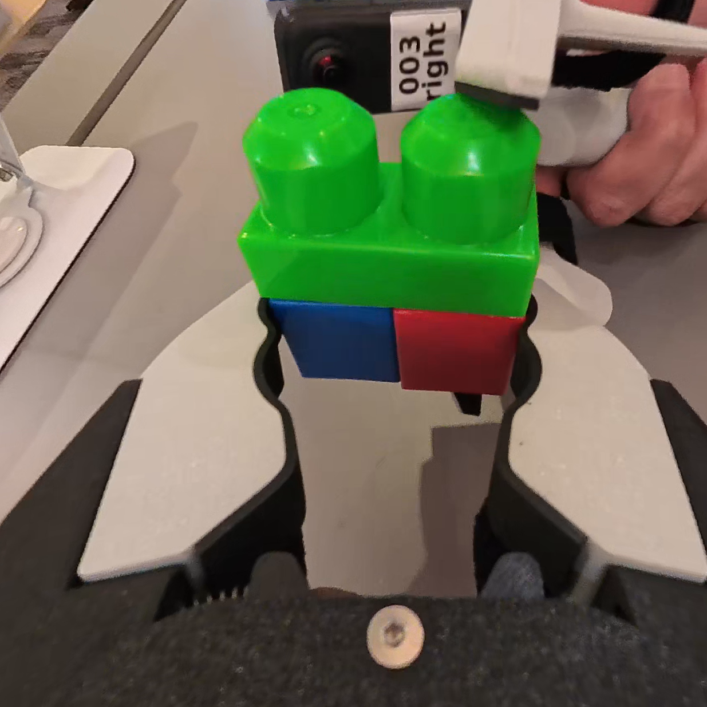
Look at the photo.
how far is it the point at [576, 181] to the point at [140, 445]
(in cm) Just about 16.2 cm.
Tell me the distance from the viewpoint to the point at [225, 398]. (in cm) It's about 8.9 cm away.
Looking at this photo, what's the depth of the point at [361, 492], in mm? Approximately 212 mm.
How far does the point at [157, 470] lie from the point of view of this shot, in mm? Close to 77 mm.
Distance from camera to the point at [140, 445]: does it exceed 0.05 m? yes
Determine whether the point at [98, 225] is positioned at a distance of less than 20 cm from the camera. no
